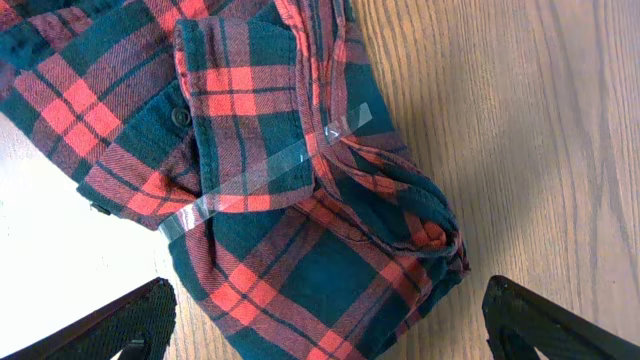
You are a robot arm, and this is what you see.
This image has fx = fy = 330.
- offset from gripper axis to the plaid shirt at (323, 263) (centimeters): 0.2 right, 6.3 down
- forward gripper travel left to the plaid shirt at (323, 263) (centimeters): 8.9
